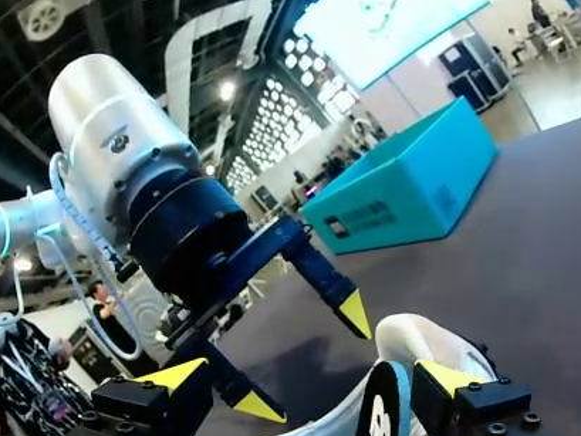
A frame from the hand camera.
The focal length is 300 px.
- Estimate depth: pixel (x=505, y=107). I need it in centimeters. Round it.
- 362 centimeters or so.
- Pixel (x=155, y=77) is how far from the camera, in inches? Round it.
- Looks like 209 inches.
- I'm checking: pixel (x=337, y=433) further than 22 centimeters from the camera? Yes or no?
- no
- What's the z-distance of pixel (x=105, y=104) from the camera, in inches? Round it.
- 8 inches from the camera.
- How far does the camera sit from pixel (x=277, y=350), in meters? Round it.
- 0.49 meters or so.
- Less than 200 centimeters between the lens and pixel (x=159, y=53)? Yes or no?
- no
